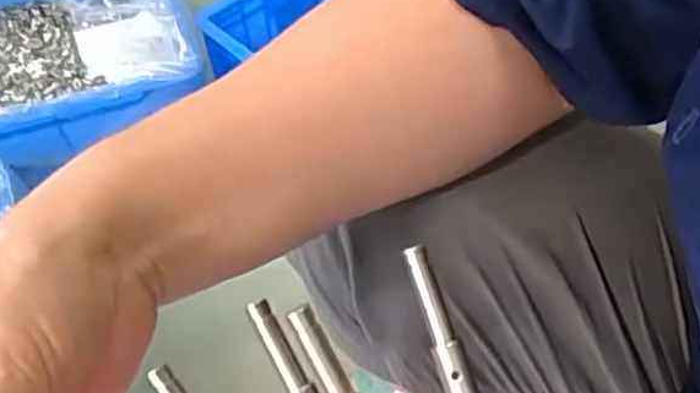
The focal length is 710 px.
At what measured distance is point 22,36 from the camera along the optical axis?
965 millimetres

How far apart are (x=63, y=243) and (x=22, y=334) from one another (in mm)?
29

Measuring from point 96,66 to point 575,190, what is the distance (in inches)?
28.96

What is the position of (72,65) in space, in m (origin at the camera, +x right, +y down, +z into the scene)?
(-0.337, -0.164, 0.908)

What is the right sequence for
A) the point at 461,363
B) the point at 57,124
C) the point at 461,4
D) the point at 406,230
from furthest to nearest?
the point at 57,124 → the point at 406,230 → the point at 461,4 → the point at 461,363

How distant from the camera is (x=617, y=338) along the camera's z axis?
1.147 feet

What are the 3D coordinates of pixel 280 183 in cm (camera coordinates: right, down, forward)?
(-2.3, -0.5, 25.0)

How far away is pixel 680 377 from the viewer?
354 millimetres

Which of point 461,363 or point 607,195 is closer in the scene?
point 461,363

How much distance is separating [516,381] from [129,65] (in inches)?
27.61

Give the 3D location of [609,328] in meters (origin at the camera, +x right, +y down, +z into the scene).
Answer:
(0.130, 0.065, 0.348)

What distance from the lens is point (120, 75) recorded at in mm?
908

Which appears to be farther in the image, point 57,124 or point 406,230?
point 57,124

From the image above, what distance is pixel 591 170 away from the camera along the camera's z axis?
1.109 ft

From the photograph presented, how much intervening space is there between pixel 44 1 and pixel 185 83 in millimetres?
302

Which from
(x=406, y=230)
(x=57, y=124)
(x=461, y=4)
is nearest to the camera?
(x=461, y=4)

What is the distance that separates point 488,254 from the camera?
331 mm

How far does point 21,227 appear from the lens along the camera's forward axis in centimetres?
21.5

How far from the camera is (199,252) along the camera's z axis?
0.801ft

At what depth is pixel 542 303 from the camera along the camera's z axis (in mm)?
342

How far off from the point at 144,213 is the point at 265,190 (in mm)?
40
